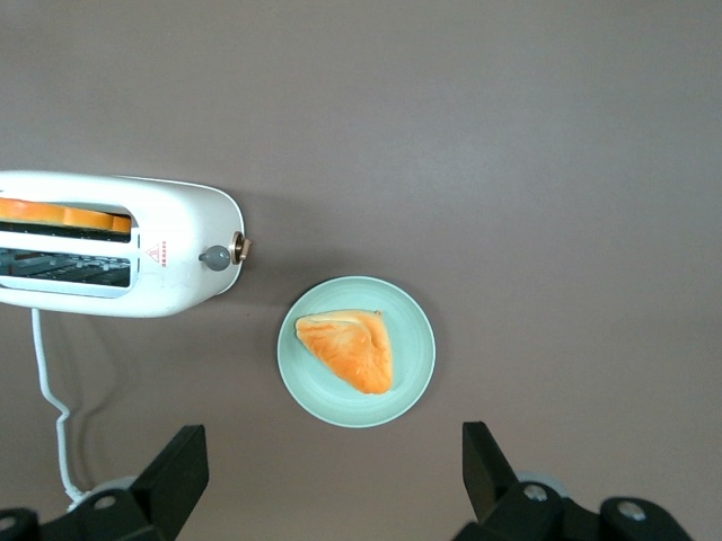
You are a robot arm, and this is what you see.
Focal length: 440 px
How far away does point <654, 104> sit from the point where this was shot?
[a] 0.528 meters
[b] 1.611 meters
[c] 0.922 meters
a
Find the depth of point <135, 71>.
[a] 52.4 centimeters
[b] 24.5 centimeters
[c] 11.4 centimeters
a
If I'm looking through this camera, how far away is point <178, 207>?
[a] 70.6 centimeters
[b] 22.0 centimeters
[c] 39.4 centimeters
c
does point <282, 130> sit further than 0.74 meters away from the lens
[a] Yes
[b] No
b
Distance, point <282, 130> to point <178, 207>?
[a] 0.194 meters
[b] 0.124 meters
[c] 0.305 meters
a
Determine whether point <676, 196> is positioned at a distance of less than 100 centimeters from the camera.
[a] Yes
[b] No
a
